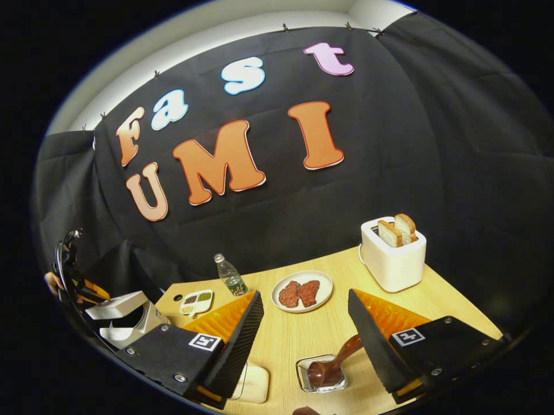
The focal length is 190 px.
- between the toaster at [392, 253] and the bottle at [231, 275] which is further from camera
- the bottle
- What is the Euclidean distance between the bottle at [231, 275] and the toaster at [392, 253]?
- 450 millimetres
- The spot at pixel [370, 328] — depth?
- 76 millimetres
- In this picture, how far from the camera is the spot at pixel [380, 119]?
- 594 millimetres
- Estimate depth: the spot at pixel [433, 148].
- 574 millimetres
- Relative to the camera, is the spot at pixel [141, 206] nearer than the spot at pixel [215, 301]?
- no
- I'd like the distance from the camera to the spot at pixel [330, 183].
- 688 millimetres
